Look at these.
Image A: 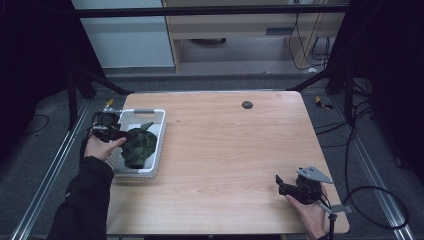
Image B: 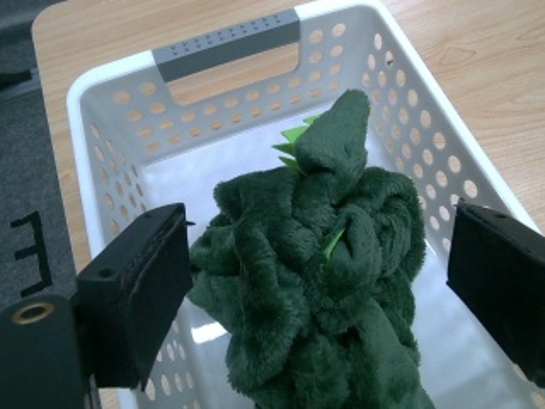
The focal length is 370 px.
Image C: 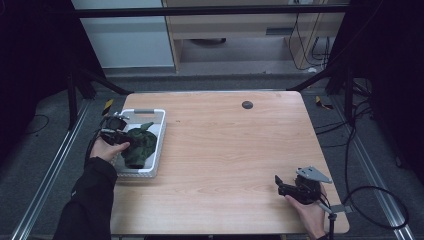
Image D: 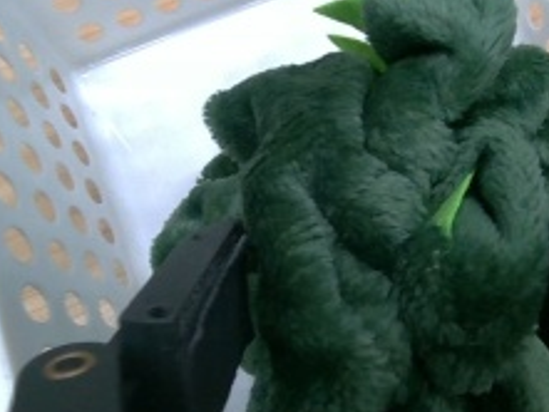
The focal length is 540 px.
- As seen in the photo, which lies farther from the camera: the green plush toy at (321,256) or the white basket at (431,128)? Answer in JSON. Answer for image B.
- {"result": "white basket"}
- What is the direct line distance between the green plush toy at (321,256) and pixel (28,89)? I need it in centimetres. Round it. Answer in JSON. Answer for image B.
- {"result_cm": 121}
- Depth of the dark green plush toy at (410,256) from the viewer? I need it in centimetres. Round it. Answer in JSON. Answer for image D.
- {"result_cm": 8}
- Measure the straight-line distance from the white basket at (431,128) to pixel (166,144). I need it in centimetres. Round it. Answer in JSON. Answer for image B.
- {"result_cm": 16}
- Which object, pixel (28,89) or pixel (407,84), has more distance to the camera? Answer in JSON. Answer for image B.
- {"result": "pixel (28,89)"}
